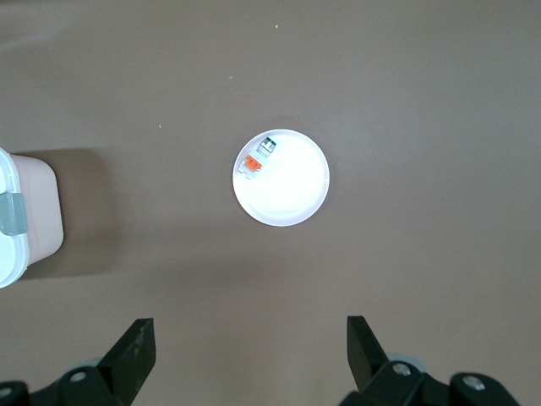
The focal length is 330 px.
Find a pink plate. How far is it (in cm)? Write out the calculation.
Position in the image: (295, 194)
Opposite edges: (232, 178), (329, 178)
Size in pixels = 329 - 232 = 97 px
Actual size ≈ 18.7 cm
Depth = focal length * actual size / size in pixels = 330 * 18.7 / 97 = 63.6 cm
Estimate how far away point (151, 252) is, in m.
0.663
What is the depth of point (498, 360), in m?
0.663
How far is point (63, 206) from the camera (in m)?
0.659
